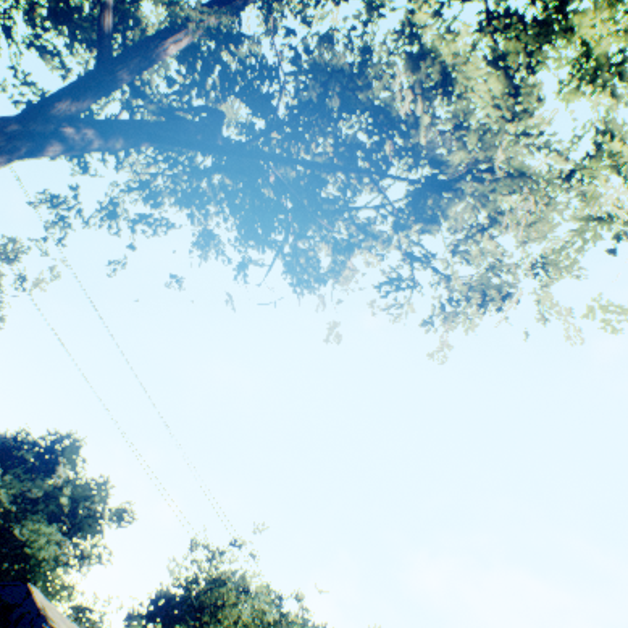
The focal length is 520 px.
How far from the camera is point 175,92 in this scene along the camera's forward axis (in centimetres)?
811

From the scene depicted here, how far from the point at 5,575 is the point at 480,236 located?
7255cm

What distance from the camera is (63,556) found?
200 ft

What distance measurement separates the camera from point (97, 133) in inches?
240

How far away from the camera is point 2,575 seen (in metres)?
63.0

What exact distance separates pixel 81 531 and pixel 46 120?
249ft

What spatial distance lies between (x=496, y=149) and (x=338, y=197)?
372cm

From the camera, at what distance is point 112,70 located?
563 cm

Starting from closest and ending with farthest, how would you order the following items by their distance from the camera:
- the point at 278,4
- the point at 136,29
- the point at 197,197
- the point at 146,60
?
the point at 146,60
the point at 278,4
the point at 136,29
the point at 197,197

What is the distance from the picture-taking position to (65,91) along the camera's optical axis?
5365 mm

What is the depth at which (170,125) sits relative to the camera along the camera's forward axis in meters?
7.58

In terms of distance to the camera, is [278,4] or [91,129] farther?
[278,4]

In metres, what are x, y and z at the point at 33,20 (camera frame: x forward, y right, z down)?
(10.70, -6.11, -6.32)

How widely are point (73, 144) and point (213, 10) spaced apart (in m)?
2.20

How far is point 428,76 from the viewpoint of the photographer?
9.90 m

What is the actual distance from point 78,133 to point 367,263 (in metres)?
9.28

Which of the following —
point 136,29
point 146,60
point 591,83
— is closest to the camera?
point 146,60

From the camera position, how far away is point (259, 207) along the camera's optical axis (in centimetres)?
1083

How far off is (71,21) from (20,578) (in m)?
73.7

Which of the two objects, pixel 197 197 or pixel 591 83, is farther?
pixel 197 197

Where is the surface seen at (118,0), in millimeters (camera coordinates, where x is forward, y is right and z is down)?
(5808, -2279, -3586)

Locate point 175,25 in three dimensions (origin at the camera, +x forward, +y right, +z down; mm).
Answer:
(5575, -1553, -3142)
